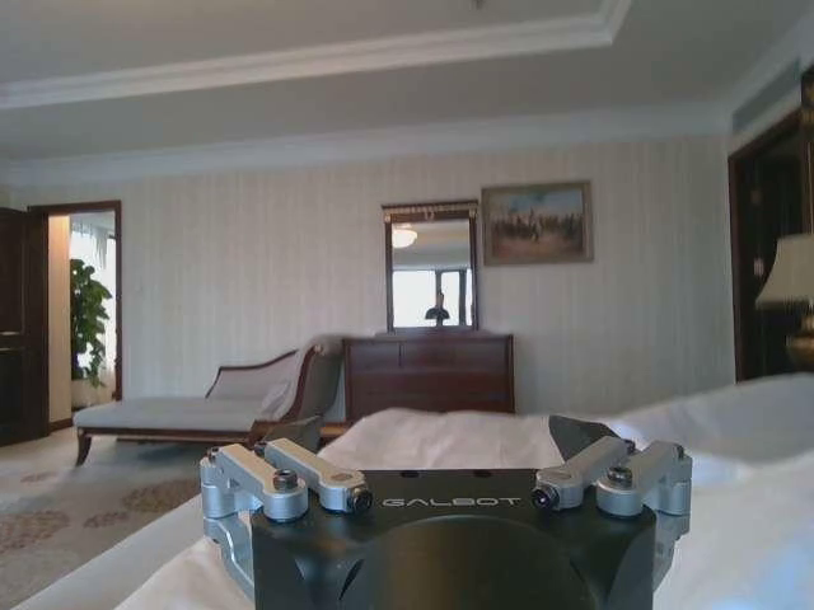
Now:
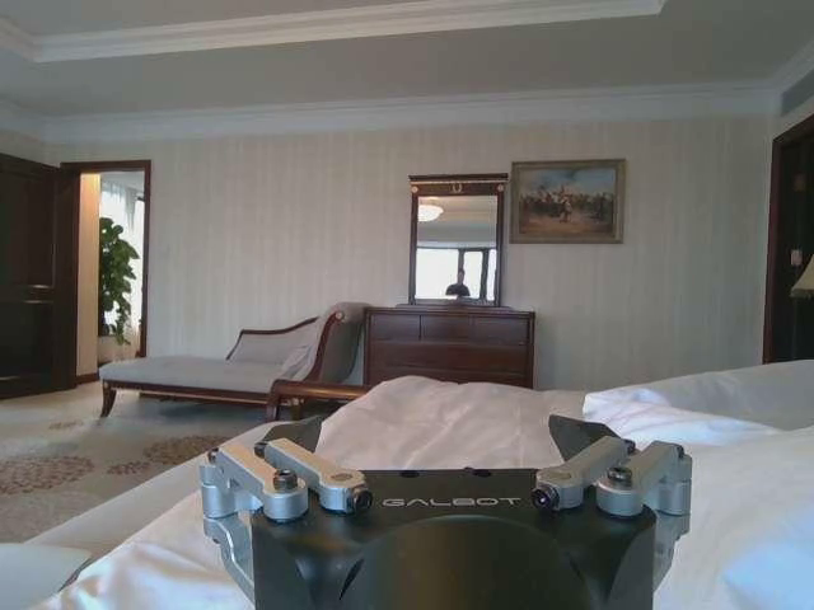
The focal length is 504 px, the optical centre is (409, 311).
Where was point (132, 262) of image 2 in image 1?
[105, 302]
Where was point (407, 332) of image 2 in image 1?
[387, 361]
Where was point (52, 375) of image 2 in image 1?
[23, 424]
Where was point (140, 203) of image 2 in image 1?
[112, 243]
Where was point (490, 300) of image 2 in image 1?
[469, 324]
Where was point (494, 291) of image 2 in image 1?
[472, 315]
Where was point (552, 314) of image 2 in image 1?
[530, 336]
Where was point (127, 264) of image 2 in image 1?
[100, 305]
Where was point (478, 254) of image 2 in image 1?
[455, 275]
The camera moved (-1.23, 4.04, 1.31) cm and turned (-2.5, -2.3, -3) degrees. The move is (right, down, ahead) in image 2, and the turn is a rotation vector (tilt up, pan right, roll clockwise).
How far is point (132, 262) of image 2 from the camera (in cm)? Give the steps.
Match in image 1: (105, 302)
Lens distortion: small
With the camera's turn undone = (105, 302) rotated by (2.5, 2.3, 3) degrees = (133, 265)
Parallax in y = 265 − 262 = 3 px, too small to triangulate
Estimated depth ≈ 470.1 cm
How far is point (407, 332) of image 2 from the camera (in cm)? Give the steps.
Match in image 1: (387, 361)
Lens distortion: small
With the camera's turn undone = (387, 361) rotated by (2.5, 2.3, 3) degrees = (405, 338)
Parallax in y = 338 − 332 = 6 px, too small to triangulate
Estimated depth ≈ 337.1 cm
